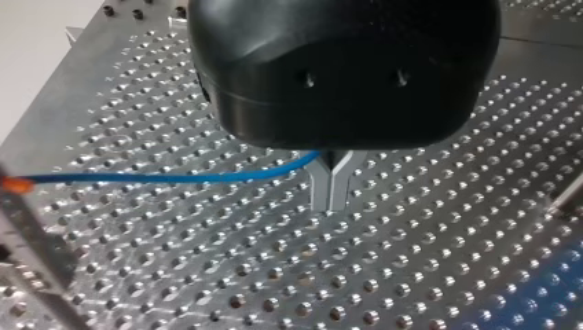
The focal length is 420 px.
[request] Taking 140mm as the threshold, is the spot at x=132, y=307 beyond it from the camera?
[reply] Yes
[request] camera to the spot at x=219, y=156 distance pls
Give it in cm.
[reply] 31.5cm
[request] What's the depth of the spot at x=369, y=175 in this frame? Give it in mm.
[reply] 315mm
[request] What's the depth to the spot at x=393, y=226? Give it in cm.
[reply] 28.9cm
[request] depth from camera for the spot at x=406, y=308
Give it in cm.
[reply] 25.5cm
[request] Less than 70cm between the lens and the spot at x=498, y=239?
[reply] Yes
